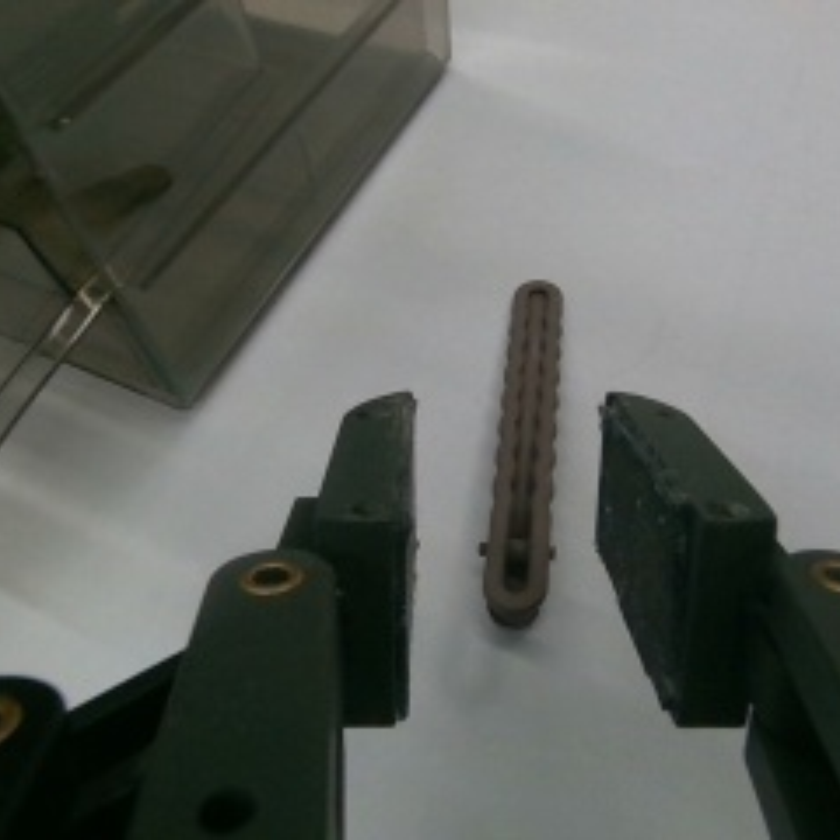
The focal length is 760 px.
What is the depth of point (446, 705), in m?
0.128
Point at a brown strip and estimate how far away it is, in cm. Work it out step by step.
Location: (523, 453)
Opposite edges: (499, 453), (555, 456)
Size in pixels = √((555 − 499)² + (456 − 453)²) = 56 px
True size ≈ 1.0 cm
Distance from the camera = focal length × true size / size in pixels = 760 × 1.0 / 56 = 13.6 cm
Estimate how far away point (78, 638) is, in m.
0.139
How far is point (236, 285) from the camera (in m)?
0.160
